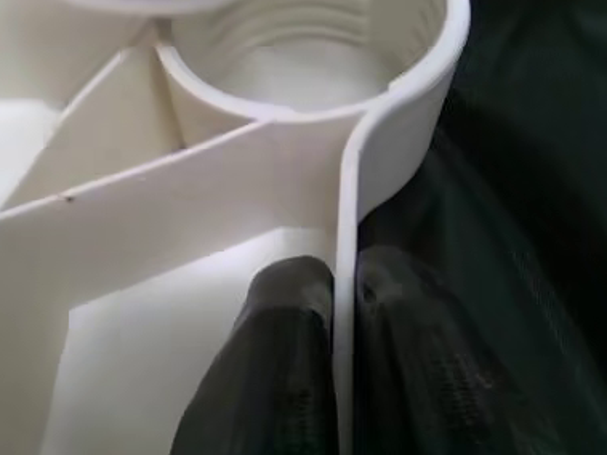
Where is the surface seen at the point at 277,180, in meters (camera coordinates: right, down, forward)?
(-0.004, -0.007, 0.101)

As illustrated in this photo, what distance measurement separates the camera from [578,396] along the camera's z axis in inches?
4.48

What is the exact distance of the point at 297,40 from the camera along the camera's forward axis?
14.3cm

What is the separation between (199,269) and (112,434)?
3.3 centimetres

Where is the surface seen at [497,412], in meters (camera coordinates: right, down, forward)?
(0.015, 0.015, 0.052)

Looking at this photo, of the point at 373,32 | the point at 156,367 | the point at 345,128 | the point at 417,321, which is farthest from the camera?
the point at 373,32

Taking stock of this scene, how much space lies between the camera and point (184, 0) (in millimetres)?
94

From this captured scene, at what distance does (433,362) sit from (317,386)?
0.039 feet

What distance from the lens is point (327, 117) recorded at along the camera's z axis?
0.094 meters

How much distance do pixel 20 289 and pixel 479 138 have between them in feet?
0.316

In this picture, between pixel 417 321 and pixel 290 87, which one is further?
pixel 290 87

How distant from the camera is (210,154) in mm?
96

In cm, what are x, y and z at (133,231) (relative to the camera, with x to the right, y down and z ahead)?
(-2.9, 0.1, 11.1)

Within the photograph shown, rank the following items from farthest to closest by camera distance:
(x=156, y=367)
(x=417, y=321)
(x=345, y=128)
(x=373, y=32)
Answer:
1. (x=373, y=32)
2. (x=156, y=367)
3. (x=345, y=128)
4. (x=417, y=321)

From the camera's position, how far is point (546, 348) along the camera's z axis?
11.7cm

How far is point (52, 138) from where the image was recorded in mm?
112

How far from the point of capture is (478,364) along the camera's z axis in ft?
0.174

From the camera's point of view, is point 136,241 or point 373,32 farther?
point 373,32

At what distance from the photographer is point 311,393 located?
0.064m

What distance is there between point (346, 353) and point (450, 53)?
0.175 feet

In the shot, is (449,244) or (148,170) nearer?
(148,170)

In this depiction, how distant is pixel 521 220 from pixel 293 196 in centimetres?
5.1

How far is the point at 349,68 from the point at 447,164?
0.030 m
